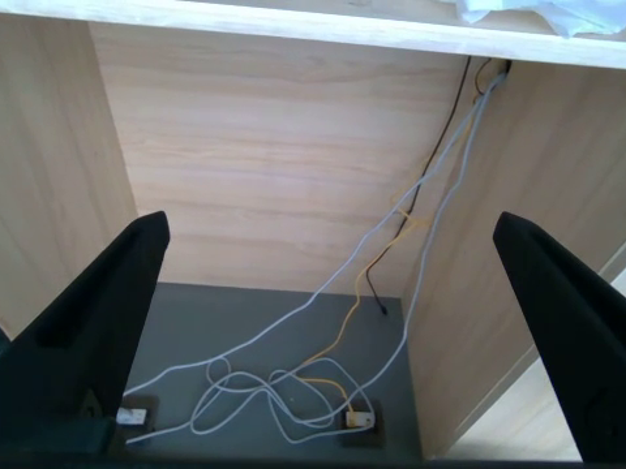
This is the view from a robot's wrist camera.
### What's the depth of the spot at (412, 353) in this frame in centimeters?
Around 112.8 centimeters.

### Depth reading at the spot at (531, 384) in centimeters?
Around 66.3 centimeters.

### Of the spot at (449, 48) and the spot at (241, 269), is the latter farther from the camera?
Yep.

